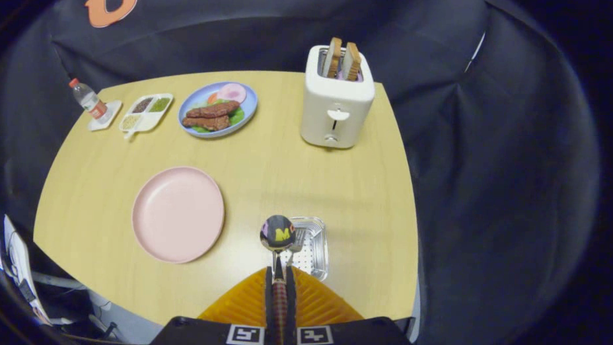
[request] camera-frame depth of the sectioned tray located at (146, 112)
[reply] Roughly 45.7 cm from the viewpoint.
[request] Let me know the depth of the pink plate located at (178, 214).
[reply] 35.1 cm from the camera.
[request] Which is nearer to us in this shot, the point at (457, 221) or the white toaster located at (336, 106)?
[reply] The white toaster located at (336, 106), it seems.
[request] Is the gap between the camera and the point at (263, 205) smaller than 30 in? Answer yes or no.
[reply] Yes.
